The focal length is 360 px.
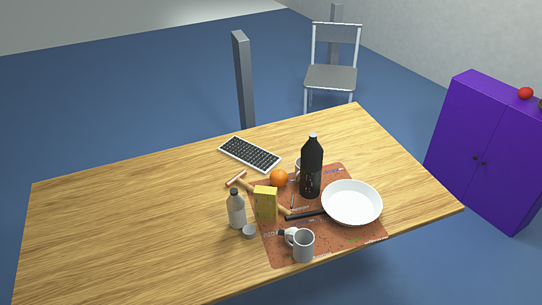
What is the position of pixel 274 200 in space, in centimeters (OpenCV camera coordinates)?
(1.5, 17.8, 133.4)

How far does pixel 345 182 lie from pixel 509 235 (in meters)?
1.573

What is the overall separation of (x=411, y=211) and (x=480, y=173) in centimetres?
125.6

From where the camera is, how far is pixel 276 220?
4.675 ft

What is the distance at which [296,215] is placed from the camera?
1361mm

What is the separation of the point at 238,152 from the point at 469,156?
5.372 feet

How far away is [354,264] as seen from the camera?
2269 millimetres

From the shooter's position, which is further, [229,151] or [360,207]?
[229,151]

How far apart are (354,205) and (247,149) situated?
22.72 inches

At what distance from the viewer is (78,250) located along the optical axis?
4.440 ft

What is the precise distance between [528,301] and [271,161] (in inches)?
67.84

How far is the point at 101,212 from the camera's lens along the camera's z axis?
1490 mm

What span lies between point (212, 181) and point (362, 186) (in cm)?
65.2

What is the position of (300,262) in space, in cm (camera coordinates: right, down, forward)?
(10.5, 39.3, 128.2)

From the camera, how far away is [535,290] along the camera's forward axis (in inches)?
82.79

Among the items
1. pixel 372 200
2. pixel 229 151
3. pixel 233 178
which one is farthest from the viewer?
pixel 229 151

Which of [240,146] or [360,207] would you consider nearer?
[360,207]

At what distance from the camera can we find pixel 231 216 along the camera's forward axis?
1.347 meters

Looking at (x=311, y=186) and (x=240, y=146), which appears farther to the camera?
(x=240, y=146)

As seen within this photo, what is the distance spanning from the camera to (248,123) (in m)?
2.672

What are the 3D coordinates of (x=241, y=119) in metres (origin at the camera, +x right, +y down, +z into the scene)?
(-0.227, -0.255, 2.787)

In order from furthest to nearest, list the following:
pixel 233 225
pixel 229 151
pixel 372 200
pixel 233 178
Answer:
pixel 229 151, pixel 233 178, pixel 372 200, pixel 233 225

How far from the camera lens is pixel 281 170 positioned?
5.037ft
